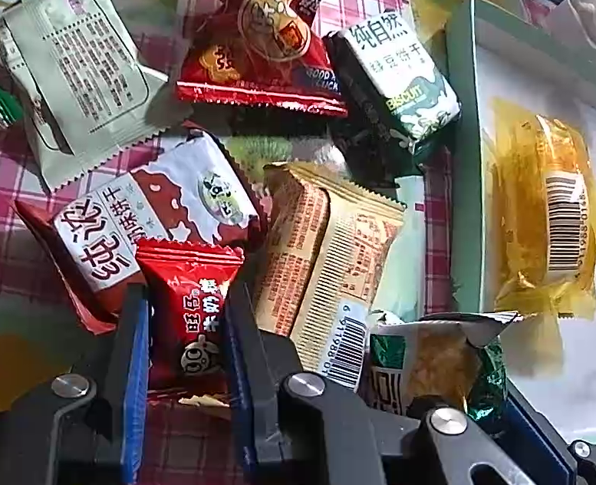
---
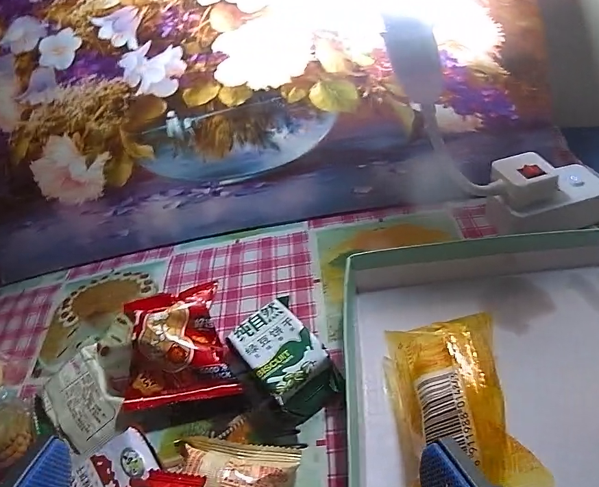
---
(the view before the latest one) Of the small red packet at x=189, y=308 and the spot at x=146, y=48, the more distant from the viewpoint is the spot at x=146, y=48.
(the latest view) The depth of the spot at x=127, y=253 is 38.4 cm.
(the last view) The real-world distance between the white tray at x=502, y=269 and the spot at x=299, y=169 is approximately 17.8 cm.
